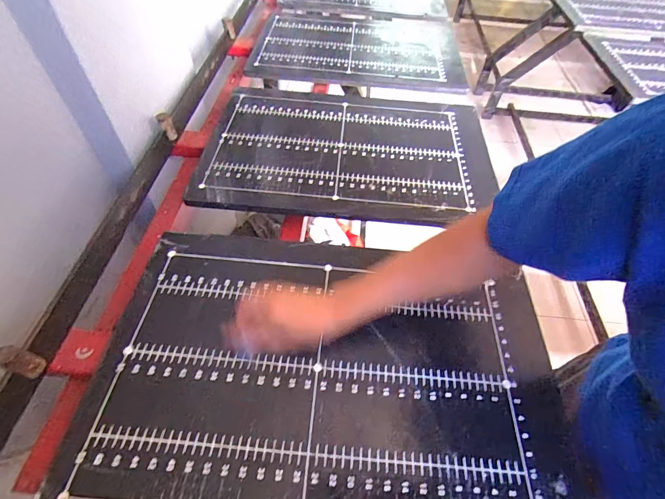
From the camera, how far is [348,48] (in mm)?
1088

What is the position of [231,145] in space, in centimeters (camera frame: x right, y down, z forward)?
(-21.2, -21.9, 74.7)

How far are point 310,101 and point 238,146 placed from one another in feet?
0.794

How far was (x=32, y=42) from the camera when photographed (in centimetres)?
51.2

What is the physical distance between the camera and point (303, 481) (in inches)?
15.54

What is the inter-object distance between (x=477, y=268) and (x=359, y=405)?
223 millimetres

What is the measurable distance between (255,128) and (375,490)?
0.745 meters

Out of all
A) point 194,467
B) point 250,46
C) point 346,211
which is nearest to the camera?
point 194,467

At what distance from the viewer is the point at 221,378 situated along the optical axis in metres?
0.457

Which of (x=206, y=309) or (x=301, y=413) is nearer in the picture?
(x=301, y=413)

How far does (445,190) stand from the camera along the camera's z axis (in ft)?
2.289

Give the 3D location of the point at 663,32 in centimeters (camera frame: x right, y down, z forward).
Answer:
(122.9, -80.4, 128.9)

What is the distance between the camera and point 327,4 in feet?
4.269

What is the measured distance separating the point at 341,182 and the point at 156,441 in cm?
50.5

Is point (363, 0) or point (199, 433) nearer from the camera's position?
point (199, 433)

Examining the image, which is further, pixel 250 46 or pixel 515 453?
pixel 250 46

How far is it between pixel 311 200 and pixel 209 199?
0.616 feet

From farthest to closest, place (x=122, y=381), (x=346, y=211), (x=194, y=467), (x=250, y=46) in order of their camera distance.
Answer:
1. (x=250, y=46)
2. (x=346, y=211)
3. (x=122, y=381)
4. (x=194, y=467)

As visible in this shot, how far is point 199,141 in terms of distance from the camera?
80.1 cm

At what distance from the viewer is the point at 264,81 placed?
990 millimetres

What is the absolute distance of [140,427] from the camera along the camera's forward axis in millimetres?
420

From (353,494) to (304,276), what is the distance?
0.290m

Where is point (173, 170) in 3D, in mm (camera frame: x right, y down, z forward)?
(-353, -177, 789)
